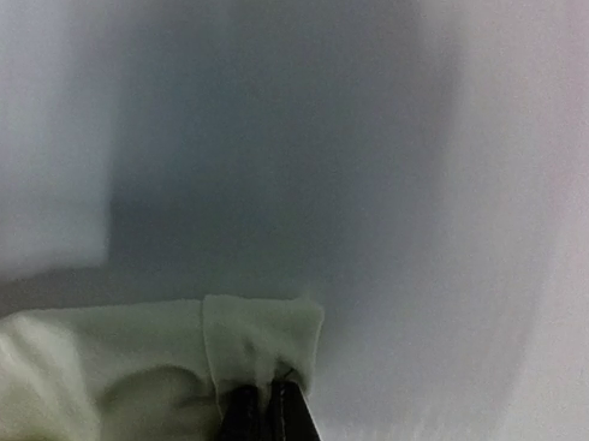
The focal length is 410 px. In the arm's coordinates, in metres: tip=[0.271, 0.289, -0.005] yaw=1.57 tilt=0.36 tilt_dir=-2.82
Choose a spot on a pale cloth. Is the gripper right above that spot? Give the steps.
Pale cloth: pixel (107, 393)
Where the gripper would land: (266, 403)
Gap right in the image ~ -0.039 m
Gap up in the image ~ 0.002 m
Image right, in the arm's axes = (cos(yaw), sin(yaw)) = (cos(1.57), sin(1.57)) = (0.001, 1.000)
Image up, in the arm's axes = (-sin(yaw), cos(yaw)) = (-1.000, 0.001)
Move = gap right * image right + gap up * image up = -0.039 * (0.001, 1.000) + 0.002 * (-1.000, 0.001) = (-0.002, -0.039) m
Target = tip + move = (0.271, 0.289) + (-0.002, -0.039) = (0.269, 0.250) m
Distance to move = sqrt((-0.002)**2 + (-0.039)**2) = 0.039 m
Lined up (within 0.02 m)? 0.039 >= 0.02, so no
